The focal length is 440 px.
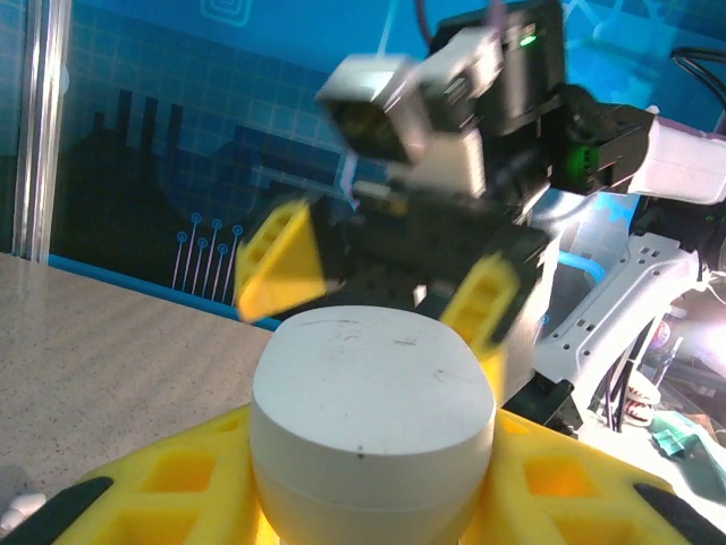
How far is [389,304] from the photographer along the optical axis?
0.261m

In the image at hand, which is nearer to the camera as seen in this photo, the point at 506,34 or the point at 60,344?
the point at 506,34

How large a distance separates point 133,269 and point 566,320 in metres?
0.700

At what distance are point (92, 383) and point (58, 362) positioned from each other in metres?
0.053

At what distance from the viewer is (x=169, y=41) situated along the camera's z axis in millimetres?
680

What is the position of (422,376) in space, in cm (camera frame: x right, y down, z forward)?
(1.0, 1.7, 7.3)

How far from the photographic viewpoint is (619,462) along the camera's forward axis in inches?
2.61

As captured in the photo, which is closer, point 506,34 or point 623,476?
point 623,476

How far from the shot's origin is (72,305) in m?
0.610

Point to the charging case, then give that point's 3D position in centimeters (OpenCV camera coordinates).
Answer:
[374, 397], at (0.2, 1.8, 6.5)

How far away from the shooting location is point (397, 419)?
6.1 cm

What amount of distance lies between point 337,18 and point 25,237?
627 mm

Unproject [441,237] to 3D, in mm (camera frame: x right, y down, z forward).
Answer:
(38, -16, 212)

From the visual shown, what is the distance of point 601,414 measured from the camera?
2.402ft

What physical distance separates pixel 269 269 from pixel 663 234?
0.422 m

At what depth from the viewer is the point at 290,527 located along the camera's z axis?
6.3 cm

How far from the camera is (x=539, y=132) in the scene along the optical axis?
0.908 feet

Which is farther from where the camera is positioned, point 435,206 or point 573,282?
point 573,282
